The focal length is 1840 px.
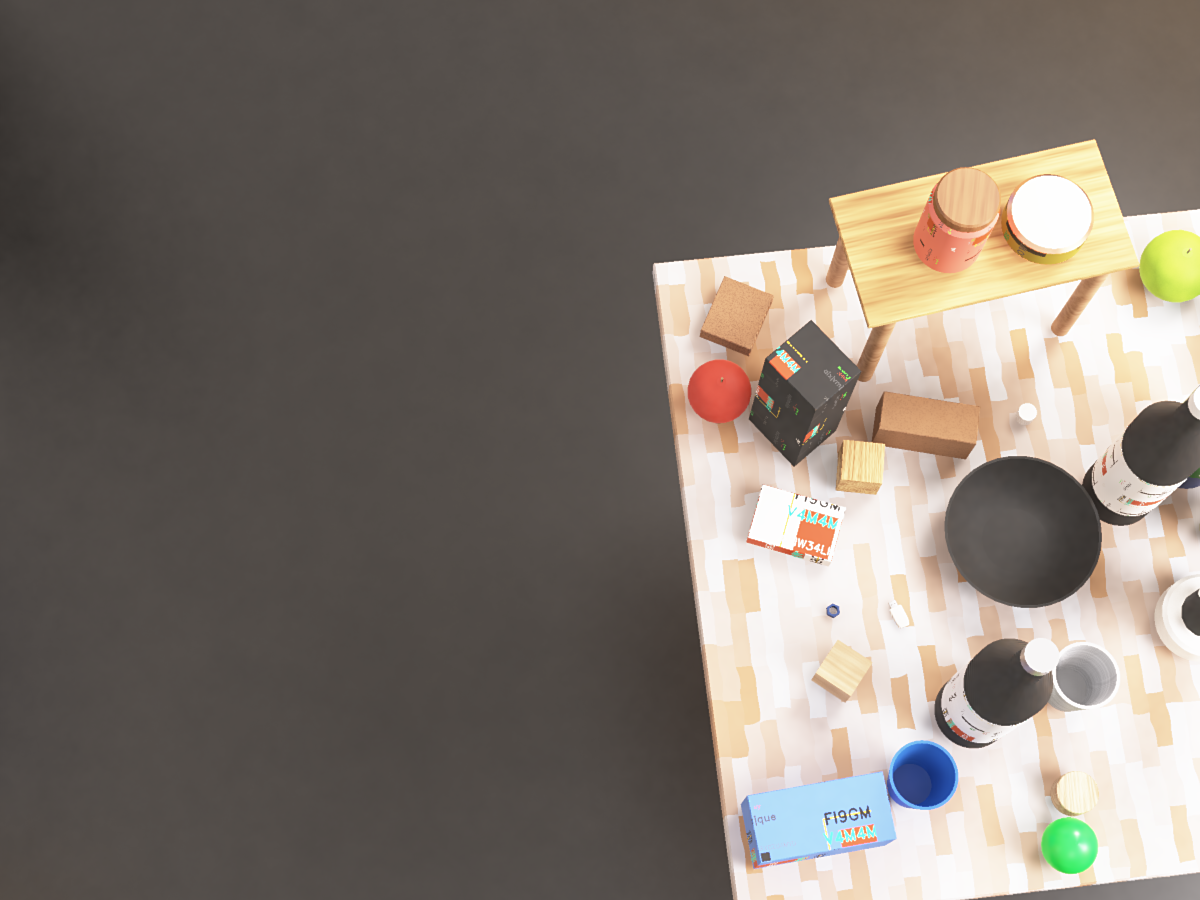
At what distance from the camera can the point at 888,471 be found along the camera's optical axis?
1.95m

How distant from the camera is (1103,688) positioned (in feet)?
6.01

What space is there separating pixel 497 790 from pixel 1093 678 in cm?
90.9

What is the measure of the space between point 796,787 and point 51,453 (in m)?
1.31

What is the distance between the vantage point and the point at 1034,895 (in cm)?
243.1

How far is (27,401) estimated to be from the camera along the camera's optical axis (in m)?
2.62

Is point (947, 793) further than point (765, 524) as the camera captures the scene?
No

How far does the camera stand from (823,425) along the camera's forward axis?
1870mm

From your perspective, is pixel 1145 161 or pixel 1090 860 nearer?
pixel 1090 860

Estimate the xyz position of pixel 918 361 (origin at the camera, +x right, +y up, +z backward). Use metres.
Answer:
(0.344, 0.096, -1.984)

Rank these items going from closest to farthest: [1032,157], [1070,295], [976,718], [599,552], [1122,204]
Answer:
[976,718] → [1032,157] → [1070,295] → [599,552] → [1122,204]

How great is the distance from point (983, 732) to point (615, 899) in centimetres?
81.2

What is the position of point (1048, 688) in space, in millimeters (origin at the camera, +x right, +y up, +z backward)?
(409, -217, -1676)

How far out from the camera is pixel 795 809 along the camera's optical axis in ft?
5.79

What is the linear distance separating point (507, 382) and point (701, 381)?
76.2 centimetres

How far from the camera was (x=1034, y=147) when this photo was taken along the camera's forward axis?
2.76 meters

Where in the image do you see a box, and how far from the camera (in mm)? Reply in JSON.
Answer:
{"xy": [796, 525], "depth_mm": 1905}

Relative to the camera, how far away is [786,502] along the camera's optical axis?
1.91 meters
